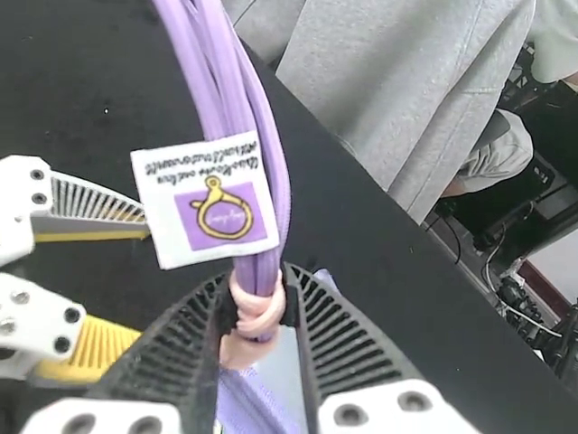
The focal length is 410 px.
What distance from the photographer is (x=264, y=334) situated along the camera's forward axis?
12.8 centimetres

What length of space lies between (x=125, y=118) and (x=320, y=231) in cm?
22.8

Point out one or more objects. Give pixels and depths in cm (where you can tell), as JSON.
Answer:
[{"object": "pink band", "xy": [251, 316]}, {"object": "white square tag", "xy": [212, 211], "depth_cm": 10.0}]

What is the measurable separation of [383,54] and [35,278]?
56.1 cm

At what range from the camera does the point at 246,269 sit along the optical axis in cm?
11.4

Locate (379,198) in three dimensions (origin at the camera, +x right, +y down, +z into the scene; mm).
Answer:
(114, -18, 484)

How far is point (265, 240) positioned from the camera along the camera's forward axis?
0.342ft

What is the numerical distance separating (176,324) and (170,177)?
36 millimetres

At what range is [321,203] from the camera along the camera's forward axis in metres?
0.449

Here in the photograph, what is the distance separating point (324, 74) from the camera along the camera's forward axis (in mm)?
698

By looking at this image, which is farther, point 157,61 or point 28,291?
point 157,61

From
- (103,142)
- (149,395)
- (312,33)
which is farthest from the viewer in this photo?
(312,33)

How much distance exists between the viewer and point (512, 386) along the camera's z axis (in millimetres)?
412

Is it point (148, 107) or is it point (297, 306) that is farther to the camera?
point (148, 107)

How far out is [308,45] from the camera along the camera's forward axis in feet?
2.256

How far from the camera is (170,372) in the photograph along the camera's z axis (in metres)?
0.089

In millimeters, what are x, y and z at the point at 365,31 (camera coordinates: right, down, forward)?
(126, -280, 631)
